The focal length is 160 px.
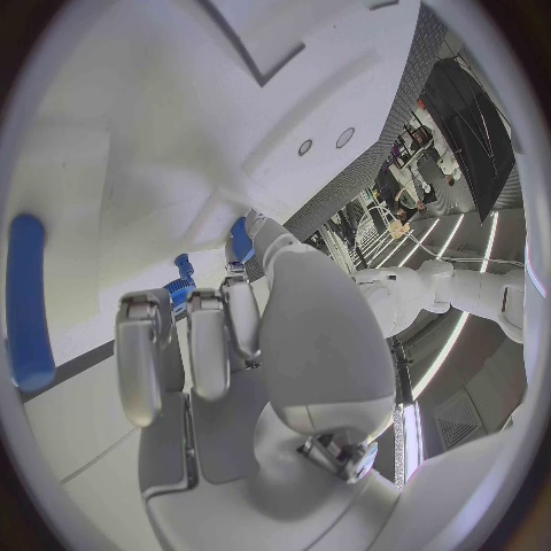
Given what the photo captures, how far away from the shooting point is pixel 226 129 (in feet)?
0.20

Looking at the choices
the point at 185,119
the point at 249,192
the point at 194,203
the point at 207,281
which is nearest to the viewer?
the point at 185,119

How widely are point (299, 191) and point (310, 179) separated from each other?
0.02m

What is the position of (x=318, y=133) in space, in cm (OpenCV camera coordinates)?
(3.5, -8.3, 9.1)

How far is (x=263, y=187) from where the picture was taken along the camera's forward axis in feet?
0.39

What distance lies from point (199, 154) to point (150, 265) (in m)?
0.09

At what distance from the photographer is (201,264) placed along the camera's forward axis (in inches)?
6.87

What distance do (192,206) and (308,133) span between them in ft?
0.29

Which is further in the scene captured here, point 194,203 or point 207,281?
point 207,281

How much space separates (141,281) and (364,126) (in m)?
0.24

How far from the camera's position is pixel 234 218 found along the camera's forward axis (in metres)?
0.13

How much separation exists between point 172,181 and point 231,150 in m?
0.03

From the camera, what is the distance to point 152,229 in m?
0.08

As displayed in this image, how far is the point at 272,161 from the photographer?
9.5cm

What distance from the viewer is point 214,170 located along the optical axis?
0.08m

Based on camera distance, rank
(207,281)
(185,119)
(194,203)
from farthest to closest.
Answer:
(207,281), (194,203), (185,119)

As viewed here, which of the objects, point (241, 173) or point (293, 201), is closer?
point (241, 173)

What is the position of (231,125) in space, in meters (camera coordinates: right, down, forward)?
(-0.019, -0.058, 0.060)

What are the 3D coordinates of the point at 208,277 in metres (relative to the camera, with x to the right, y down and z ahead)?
(-0.095, 0.001, 0.228)

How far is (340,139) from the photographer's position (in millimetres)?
110

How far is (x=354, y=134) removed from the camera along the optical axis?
0.373ft

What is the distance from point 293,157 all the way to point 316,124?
27 mm

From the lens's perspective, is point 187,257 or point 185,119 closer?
point 185,119
